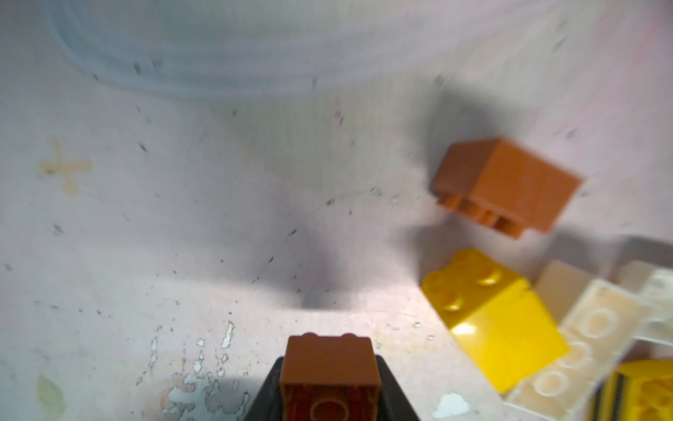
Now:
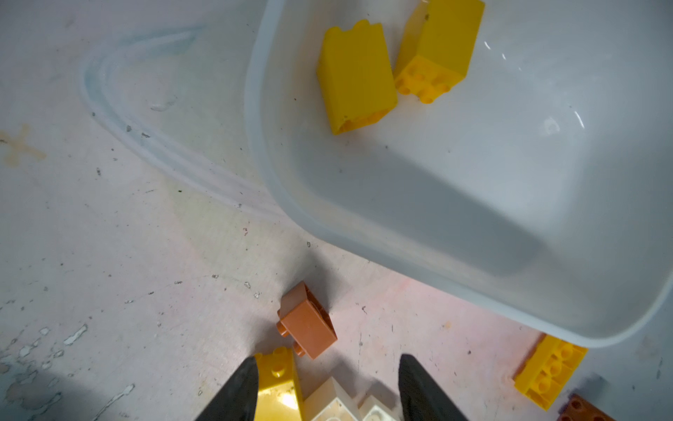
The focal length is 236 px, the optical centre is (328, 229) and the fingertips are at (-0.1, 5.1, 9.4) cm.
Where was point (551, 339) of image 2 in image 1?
out of view
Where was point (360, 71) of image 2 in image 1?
out of view
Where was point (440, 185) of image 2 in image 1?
out of view
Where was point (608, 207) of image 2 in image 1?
out of view
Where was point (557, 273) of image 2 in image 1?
out of view
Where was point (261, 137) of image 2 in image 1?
out of view
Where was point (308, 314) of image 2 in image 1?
[516, 160]
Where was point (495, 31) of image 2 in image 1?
out of view
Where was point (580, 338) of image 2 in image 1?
out of view
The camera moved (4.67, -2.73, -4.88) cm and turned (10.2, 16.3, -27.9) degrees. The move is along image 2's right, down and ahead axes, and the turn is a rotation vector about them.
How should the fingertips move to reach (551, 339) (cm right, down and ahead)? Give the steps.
Same point in image 1: out of view, so can't triangulate
Depth ≈ 19.8 cm
Right of the camera ≈ 18.9 cm
Down from the camera ≈ 8.5 cm
Offset = (right, down, depth) - fingertips = (18.9, 8.5, 19.8) - (-0.1, 5.1, 9.4) = (19.0, 3.4, 10.4) cm
Between the fingers? no
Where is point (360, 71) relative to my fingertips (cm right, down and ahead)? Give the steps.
Same point in image 1: out of view, so can't triangulate
Depth ≈ 12.3 cm
Right of the camera ≈ 1.7 cm
Down from the camera ≈ -7.7 cm
Offset = (right, down, depth) - fingertips = (1.7, -7.7, 12.3) - (-0.1, 5.1, 9.4) = (1.8, -12.8, 2.9) cm
Between the fingers? no
